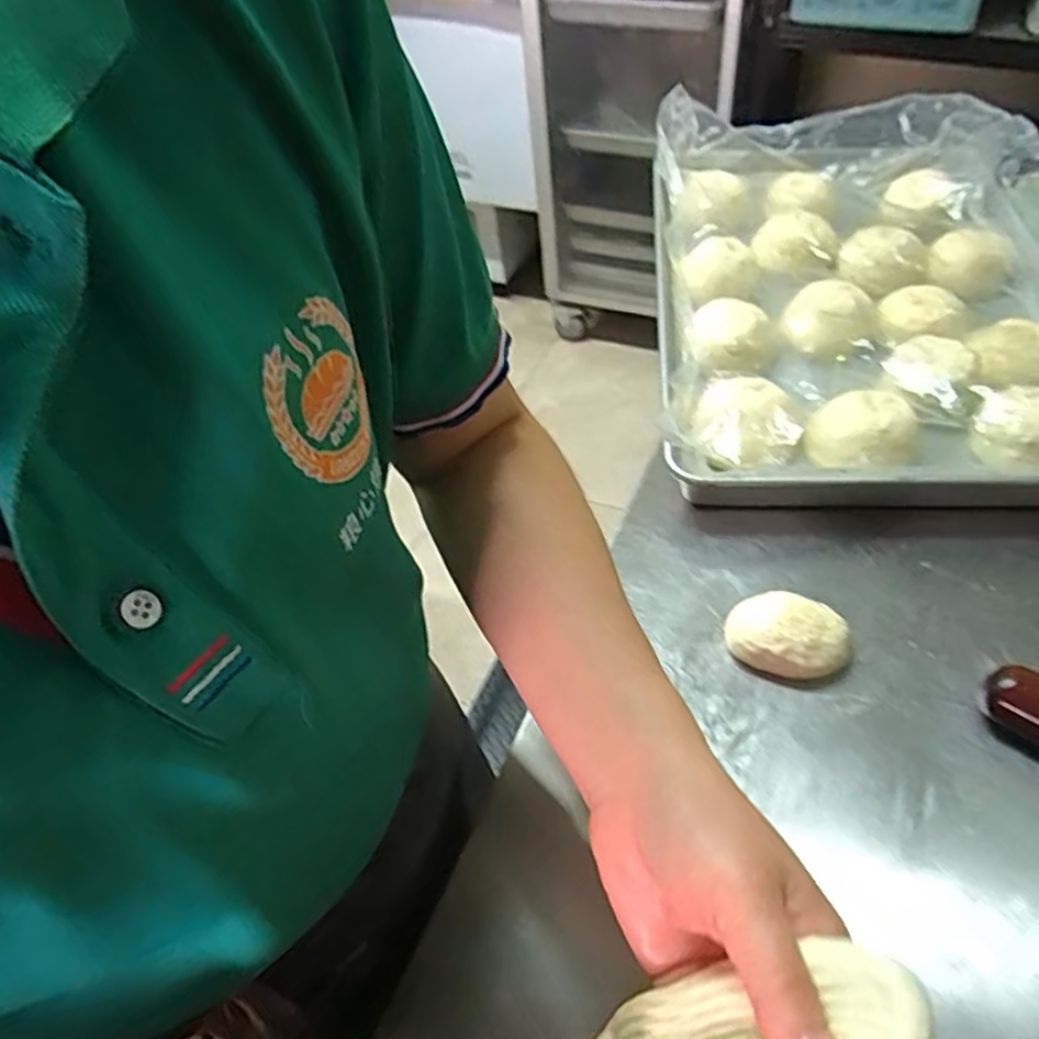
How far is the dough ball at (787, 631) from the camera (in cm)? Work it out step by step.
Edges: (726, 616), (851, 657)
Real size ≈ 9.3 cm
Apparent size = √((851 − 726)² + (657 − 616)²) = 132 px
Focal length ≈ 730 px
Depth = focal length × real size ÷ apparent size = 730 × 9.3 ÷ 132 = 51.4 cm
